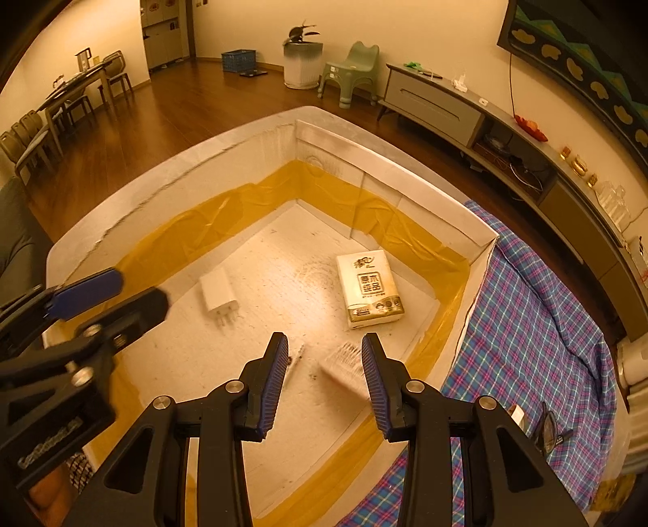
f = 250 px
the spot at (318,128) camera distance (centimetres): 21.2
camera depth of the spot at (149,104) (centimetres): 171.6
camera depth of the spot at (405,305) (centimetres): 25.5
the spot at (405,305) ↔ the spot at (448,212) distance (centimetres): 11.3
